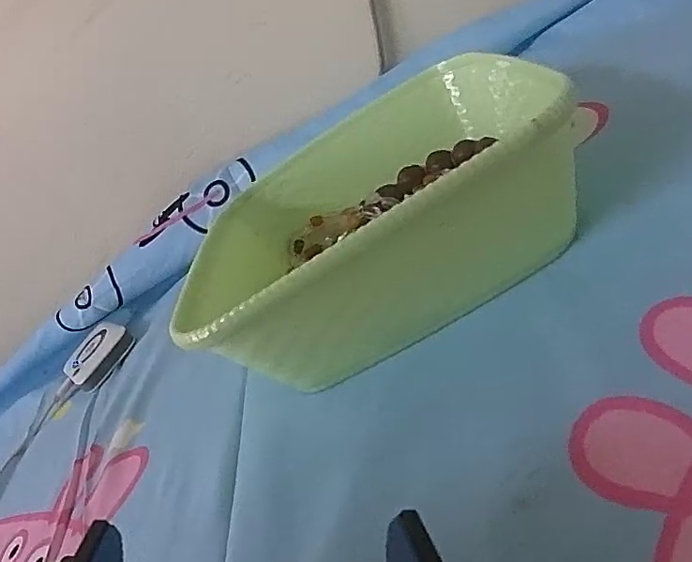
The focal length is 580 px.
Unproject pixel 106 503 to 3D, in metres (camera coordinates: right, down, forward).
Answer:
(-0.118, 0.108, 0.253)

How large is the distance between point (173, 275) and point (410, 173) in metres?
0.25

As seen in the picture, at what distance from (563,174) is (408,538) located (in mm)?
130

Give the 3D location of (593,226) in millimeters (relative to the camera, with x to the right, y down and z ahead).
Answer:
(93, -23, 203)

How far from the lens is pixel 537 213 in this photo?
0.611 feet

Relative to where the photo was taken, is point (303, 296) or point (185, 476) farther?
point (185, 476)

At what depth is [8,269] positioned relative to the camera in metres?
0.50

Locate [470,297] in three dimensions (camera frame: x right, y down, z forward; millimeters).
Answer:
(44, 5, 202)

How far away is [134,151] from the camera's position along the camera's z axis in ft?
1.53

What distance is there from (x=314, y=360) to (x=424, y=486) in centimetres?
6.9

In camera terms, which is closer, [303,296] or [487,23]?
[303,296]

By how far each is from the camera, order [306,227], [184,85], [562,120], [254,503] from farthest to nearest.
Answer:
[184,85]
[306,227]
[254,503]
[562,120]

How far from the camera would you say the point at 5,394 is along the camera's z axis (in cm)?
52.0

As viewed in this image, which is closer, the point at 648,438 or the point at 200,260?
the point at 648,438

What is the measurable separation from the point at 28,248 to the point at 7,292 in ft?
0.19

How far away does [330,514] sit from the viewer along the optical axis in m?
0.17

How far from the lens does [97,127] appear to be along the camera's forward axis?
454 millimetres

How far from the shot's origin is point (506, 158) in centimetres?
16.8

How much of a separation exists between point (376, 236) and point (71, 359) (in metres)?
0.40

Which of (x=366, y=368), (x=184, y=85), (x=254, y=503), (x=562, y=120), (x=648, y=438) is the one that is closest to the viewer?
(x=648, y=438)

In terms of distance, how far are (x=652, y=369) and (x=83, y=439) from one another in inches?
12.94

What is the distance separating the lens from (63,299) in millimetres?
523

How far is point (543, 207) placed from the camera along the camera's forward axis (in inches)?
7.31
